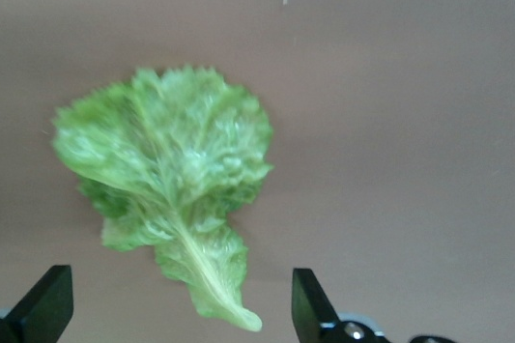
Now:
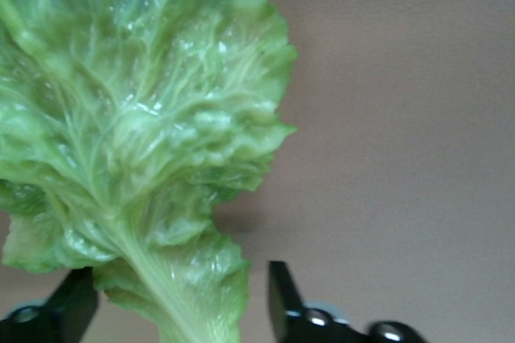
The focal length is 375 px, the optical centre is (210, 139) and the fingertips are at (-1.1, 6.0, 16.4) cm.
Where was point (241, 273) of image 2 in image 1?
[242, 254]
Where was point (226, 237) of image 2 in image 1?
[233, 232]
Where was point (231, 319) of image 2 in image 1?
[236, 283]
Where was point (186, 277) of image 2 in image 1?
[211, 254]
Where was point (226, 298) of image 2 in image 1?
[234, 269]
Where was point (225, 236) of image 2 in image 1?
[233, 231]
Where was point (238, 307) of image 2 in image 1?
[240, 276]
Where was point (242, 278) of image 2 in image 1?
[243, 258]
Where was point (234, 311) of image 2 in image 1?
[238, 279]
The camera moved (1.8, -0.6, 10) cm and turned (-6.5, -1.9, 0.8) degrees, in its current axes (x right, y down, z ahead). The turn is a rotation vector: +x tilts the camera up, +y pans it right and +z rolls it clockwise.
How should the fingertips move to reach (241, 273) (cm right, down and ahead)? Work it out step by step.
Same point in image 1: (242, 254)
Lens distortion: small
Corrected for the turn = (242, 254) rotated by (6.5, 1.9, -0.8) degrees = (255, 209)
Parallax in y = 209 - 273 = -64 px
Pixels from centre = 209 - 139 = 70 px
Depth = (focal length * move down - pixels from centre * move ahead) / parallax = (375 * (-0.6) - 70 * 10) / (-64) = (-225 - 700) / (-64) = -925 / (-64) = 14.5 cm
Right of the camera = (x - centre x) * depth / focal length = (241 - 210) * 14.5 / 375 = 1.2 cm
Down from the camera = (y - centre y) * depth / focal length = (273 - 139) * 14.5 / 375 = 5.2 cm
Offset = (right, down, depth) - fingertips = (1.2, 5.2, 14.5) - (-1.1, 6.0, 16.4) = (2.3, -0.8, -1.9) cm
Between the fingers? maybe
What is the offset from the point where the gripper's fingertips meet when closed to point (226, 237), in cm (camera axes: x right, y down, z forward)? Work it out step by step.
Same point in image 1: (233, 232)
Lens distortion: small
Corrected for the turn = (233, 232) rotated by (6.5, 1.9, -0.8) degrees = (246, 188)
Parallax in y = 188 - 237 = -49 px
Pixels from centre = 188 - 139 = 49 px
Depth = (focal length * move down - pixels from centre * move ahead) / parallax = (375 * (-0.6) - 49 * 10) / (-49) = (-225 - 490) / (-49) = -715 / (-49) = 14.6 cm
Right of the camera = (x - centre x) * depth / focal length = (226 - 210) * 14.6 / 375 = 0.6 cm
Down from the camera = (y - centre y) * depth / focal length = (237 - 139) * 14.6 / 375 = 3.8 cm
Offset = (right, down, depth) - fingertips = (0.6, 3.8, 14.6) - (-1.1, 6.0, 16.4) = (1.7, -2.2, -1.8) cm
Between the fingers? no
